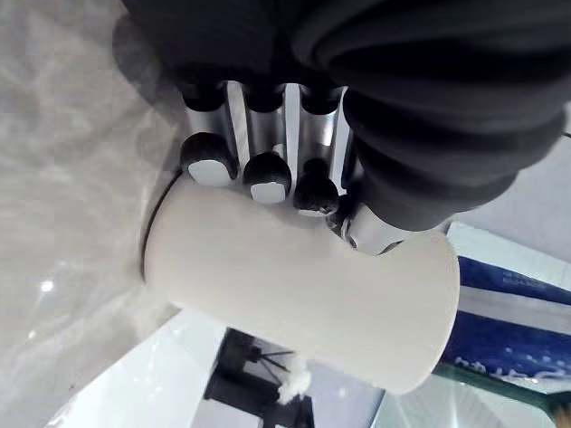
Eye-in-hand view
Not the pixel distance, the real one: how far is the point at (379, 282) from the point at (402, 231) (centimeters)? 5.2 centimetres.
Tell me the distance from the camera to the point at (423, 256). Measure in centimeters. 13.5 centimetres.
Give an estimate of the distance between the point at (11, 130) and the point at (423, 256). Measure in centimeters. 16.3 centimetres.
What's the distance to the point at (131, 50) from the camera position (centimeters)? 10.4 centimetres.
